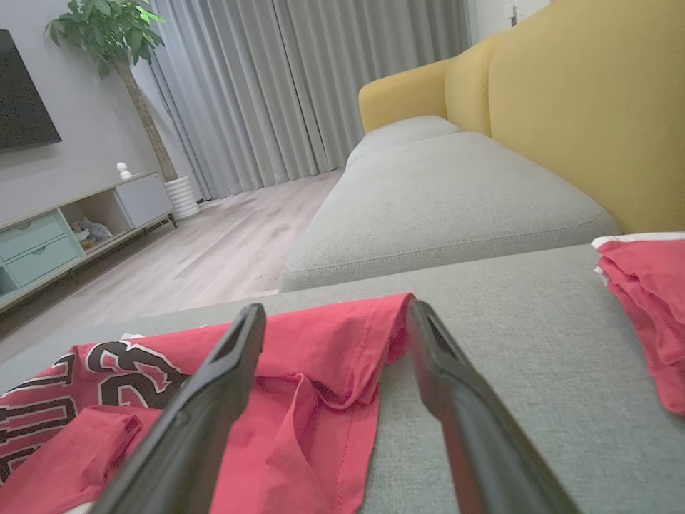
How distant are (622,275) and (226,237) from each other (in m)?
2.262

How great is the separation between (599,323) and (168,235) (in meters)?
2.967

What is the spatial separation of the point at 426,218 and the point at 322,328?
432mm

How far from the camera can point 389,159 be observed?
1.170 meters

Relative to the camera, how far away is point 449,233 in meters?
0.570

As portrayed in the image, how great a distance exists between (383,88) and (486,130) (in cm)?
133.9

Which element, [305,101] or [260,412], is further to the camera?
[305,101]

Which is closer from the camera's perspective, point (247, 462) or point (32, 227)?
point (247, 462)

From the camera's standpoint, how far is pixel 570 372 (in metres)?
0.217

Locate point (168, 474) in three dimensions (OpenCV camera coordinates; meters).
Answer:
(-0.029, 0.036, 0.055)

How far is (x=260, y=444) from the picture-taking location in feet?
0.695

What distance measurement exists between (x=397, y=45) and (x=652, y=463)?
3612mm

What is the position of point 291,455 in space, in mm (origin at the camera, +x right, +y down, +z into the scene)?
(-25, 99, 167)

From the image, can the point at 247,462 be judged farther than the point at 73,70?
No

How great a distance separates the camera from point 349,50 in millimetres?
3248

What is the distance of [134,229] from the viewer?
98.99 inches

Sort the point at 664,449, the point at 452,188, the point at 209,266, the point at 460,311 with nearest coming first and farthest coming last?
the point at 664,449 → the point at 460,311 → the point at 452,188 → the point at 209,266

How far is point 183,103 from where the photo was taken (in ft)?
11.782

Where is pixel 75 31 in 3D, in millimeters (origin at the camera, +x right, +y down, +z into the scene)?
(-1984, -1687, 2604)

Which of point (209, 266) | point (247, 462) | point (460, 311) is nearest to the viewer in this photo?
point (247, 462)

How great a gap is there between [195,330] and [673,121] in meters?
0.599

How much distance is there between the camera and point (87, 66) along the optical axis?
2769mm

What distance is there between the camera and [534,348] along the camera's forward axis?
242 mm
